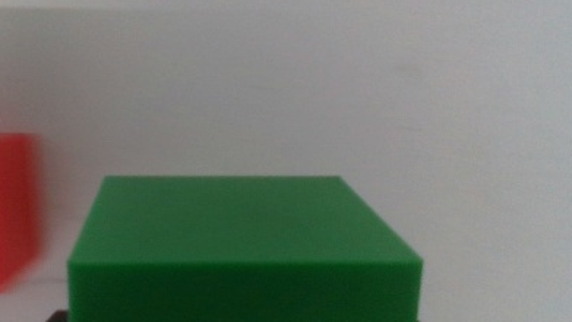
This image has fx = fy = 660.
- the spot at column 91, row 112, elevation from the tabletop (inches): 0.0
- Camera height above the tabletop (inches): 10.0
